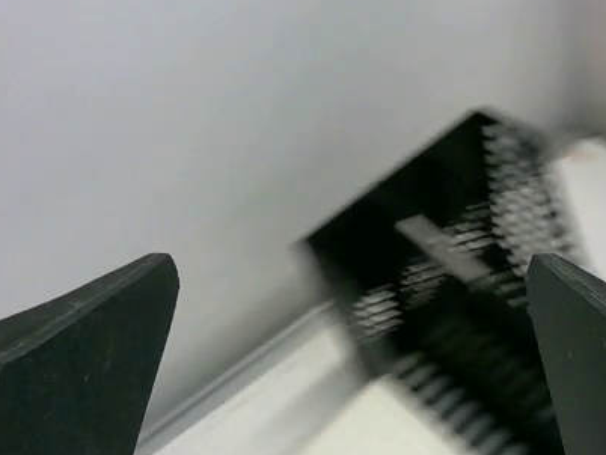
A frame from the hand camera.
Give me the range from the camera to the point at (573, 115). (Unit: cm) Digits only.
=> 97.9
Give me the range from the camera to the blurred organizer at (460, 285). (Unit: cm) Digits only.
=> 48.3
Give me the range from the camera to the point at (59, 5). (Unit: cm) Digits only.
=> 52.3
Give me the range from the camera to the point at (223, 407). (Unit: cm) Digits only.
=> 77.0
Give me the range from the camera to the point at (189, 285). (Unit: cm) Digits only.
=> 75.5
